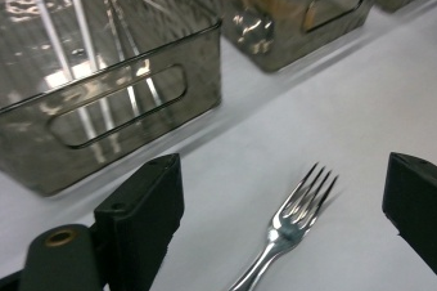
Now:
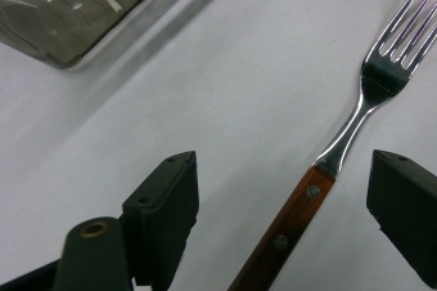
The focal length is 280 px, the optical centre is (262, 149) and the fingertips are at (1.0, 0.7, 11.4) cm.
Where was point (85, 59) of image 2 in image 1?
[64, 192]
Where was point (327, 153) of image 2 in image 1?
[240, 286]
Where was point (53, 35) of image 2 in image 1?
[47, 174]
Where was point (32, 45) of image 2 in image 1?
[29, 179]
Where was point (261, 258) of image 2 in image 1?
out of view
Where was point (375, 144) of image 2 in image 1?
[277, 286]
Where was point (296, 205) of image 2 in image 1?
out of view
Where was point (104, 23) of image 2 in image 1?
[89, 169]
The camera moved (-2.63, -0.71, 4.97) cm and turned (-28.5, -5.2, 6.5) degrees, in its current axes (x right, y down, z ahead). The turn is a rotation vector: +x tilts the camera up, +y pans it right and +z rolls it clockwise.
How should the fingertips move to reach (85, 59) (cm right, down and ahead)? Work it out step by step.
Same point in image 1: (64, 192)
Lens distortion: small, but the shift is too small to rely on once the turn is undone
Depth ≈ 14.3 cm
Right of the camera = (x − centre x) × depth / focal length = (85 − 262) × 14.3 / 280 = -9.0 cm
Down from the camera = (y − centre y) × depth / focal length = (59 − 149) × 14.3 / 280 = -4.6 cm
From the fingertips = (right, down, depth) − fingertips = (-9.0, -4.6, 14.3) − (1.0, 0.7, 11.4) = (-10.0, -5.3, 2.9) cm
Between the fingers? no
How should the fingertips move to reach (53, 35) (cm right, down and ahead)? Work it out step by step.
Same point in image 1: (47, 174)
Lens distortion: small, but the shift is too small to rely on once the turn is undone
Depth ≈ 12.1 cm
Right of the camera = (x − centre x) × depth / focal length = (53 − 262) × 12.1 / 280 = -9.0 cm
Down from the camera = (y − centre y) × depth / focal length = (35 − 149) × 12.1 / 280 = -4.9 cm
From the fingertips = (right, down, depth) − fingertips = (-9.0, -4.9, 12.1) − (1.0, 0.7, 11.4) = (-10.0, -5.6, 0.7) cm
Between the fingers? no
